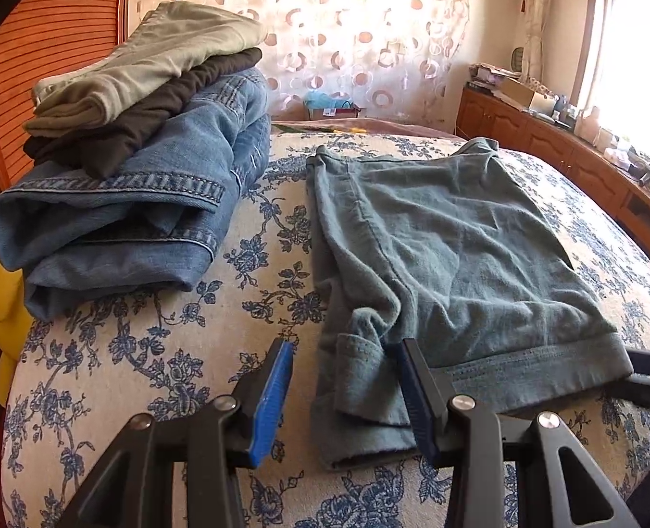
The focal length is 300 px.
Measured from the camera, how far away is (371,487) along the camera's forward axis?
9.4 cm

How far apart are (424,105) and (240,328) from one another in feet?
7.273

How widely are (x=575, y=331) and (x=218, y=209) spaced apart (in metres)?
0.236

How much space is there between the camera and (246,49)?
216 millimetres

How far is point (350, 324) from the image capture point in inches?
4.89

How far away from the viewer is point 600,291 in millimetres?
179

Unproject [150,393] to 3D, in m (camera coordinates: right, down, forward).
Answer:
(-0.087, 0.063, 0.117)

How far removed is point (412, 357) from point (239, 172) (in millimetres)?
180

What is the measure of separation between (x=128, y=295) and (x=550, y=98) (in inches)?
82.00

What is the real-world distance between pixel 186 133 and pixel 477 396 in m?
0.198

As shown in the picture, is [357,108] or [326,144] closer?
[326,144]

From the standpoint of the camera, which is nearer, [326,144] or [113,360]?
[113,360]

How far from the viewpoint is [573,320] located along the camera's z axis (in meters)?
0.130

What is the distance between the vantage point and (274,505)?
0.285ft

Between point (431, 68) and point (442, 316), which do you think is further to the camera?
point (431, 68)

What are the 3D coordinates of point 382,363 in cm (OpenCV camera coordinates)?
(2.3, 4.1, 11.6)

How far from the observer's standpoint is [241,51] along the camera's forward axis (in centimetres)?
20.8

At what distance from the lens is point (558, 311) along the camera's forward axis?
13.5 centimetres

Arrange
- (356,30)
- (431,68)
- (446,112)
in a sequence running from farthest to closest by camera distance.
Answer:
(446,112) > (431,68) > (356,30)

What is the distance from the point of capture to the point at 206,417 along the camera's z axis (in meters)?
0.069

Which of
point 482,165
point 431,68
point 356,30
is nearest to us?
point 482,165

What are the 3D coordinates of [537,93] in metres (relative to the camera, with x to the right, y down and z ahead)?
(1.232, -1.032, 1.188)

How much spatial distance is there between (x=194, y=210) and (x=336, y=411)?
5.30 inches
